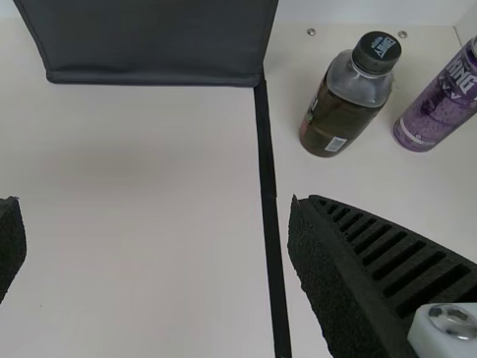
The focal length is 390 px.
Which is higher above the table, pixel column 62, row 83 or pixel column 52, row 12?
Pixel column 52, row 12.
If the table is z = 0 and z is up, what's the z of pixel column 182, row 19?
About 11.1 cm.
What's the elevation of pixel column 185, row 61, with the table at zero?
About 4.1 cm.
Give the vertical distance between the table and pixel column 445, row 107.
About 9.1 cm.
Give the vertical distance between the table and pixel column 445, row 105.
About 9.4 cm.
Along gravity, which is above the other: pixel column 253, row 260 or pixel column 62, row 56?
Pixel column 62, row 56.
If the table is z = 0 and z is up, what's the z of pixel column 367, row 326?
About 36.0 cm.
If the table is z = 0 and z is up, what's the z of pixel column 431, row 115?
About 6.9 cm.
